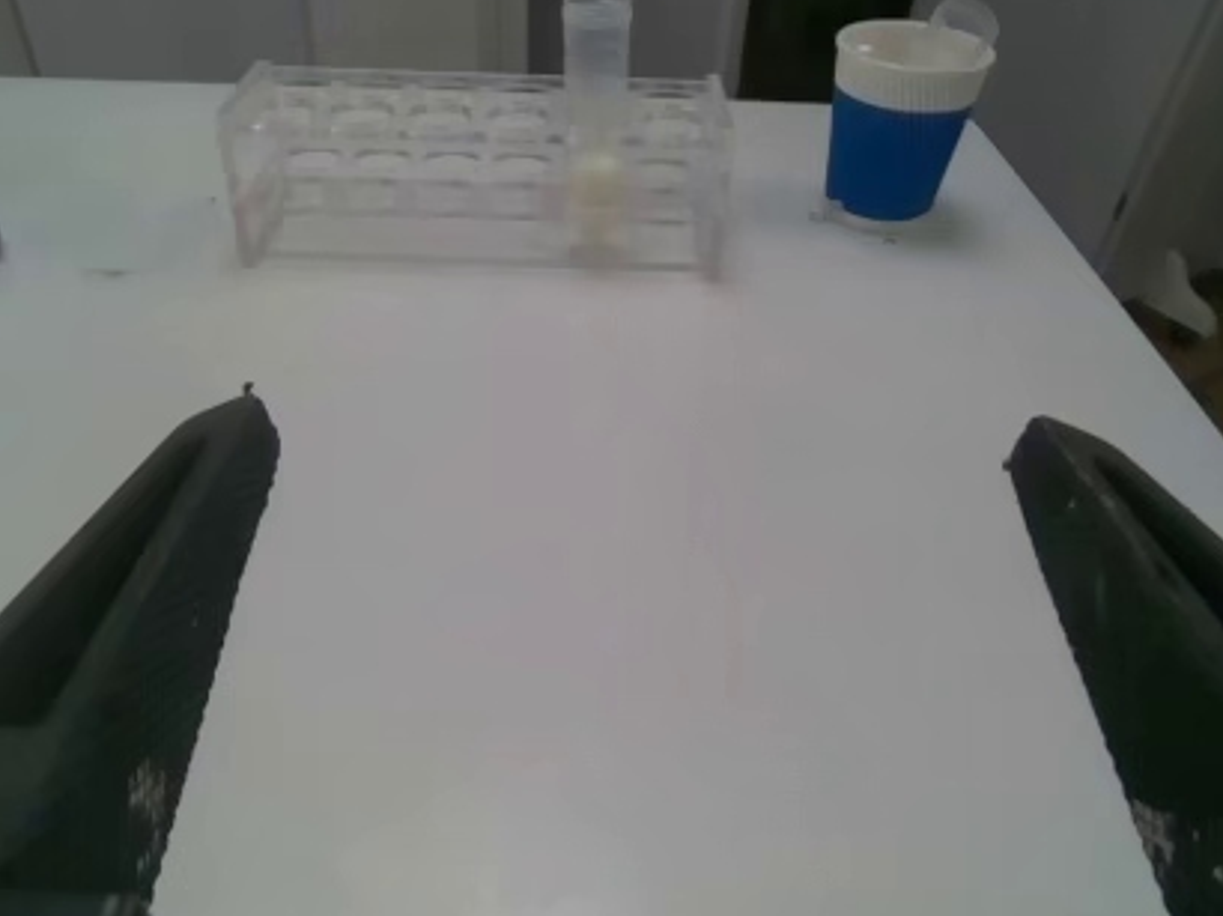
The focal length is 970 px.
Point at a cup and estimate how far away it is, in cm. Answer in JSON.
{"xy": [911, 64], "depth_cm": 50.5}
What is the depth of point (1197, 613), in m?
0.086
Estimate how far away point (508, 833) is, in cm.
26.0
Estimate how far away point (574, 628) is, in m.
0.312
